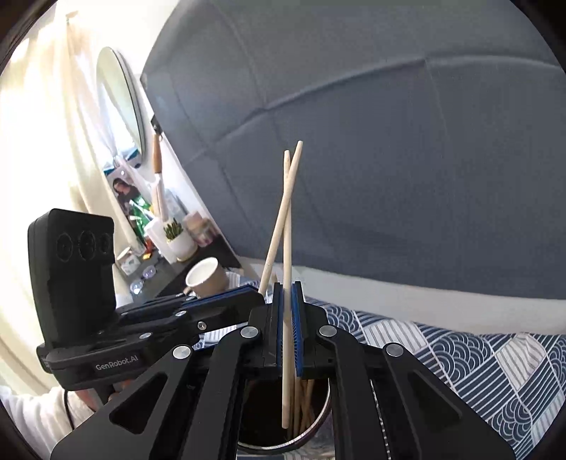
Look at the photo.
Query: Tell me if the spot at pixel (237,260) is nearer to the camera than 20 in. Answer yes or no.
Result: no
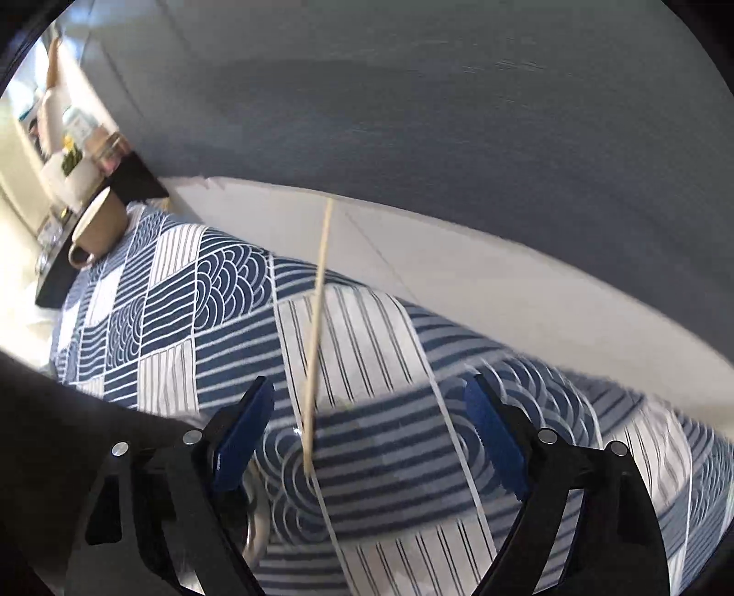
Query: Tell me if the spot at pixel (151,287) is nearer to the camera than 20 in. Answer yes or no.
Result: yes
